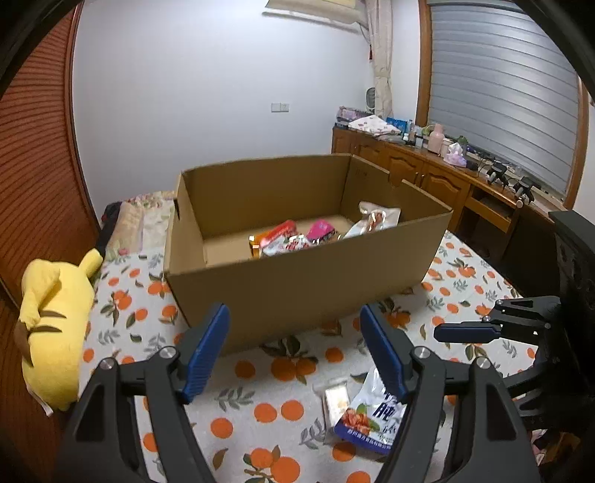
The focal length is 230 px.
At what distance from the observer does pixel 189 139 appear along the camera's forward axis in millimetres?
1671

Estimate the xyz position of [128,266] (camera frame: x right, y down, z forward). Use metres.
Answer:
(-0.279, 0.032, 0.307)

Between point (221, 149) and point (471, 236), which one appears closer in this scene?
point (471, 236)

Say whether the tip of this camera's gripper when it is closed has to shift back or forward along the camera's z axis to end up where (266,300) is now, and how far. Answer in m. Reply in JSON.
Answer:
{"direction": "forward", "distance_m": 0.049}

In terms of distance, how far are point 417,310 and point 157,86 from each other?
2.135 m

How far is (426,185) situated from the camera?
134.9 cm

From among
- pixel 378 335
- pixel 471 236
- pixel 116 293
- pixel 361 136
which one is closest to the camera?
pixel 378 335

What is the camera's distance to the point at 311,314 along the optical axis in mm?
221

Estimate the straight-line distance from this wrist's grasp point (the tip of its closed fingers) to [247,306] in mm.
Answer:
60

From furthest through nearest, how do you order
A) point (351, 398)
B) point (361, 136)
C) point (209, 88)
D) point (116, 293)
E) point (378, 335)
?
point (361, 136)
point (209, 88)
point (116, 293)
point (351, 398)
point (378, 335)

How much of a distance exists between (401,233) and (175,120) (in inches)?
79.26

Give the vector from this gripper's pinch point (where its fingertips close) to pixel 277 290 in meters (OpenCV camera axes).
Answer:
(-0.014, -0.001, 0.046)

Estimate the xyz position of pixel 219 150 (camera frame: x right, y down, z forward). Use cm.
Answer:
(-68.2, -86.7, 185.2)

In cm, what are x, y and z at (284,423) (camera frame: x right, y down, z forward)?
(-1.0, 15.6, 15.7)

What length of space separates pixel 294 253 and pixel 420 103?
7.020 ft

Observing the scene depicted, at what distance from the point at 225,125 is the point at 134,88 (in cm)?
93.7

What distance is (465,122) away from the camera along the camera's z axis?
1236 mm

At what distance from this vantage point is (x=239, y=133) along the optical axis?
1.839m

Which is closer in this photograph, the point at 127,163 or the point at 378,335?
the point at 378,335

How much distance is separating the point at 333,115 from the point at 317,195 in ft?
6.923

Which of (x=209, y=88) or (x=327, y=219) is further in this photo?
(x=209, y=88)

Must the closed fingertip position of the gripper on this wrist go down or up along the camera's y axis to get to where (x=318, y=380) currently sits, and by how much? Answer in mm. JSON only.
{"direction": "down", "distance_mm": 95}

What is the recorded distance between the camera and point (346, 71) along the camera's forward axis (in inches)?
70.91

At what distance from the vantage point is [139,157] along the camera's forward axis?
1533 mm

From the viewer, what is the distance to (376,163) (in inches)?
69.04

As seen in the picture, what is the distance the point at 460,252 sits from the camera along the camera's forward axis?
1.225 ft

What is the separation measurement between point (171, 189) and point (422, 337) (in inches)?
85.16
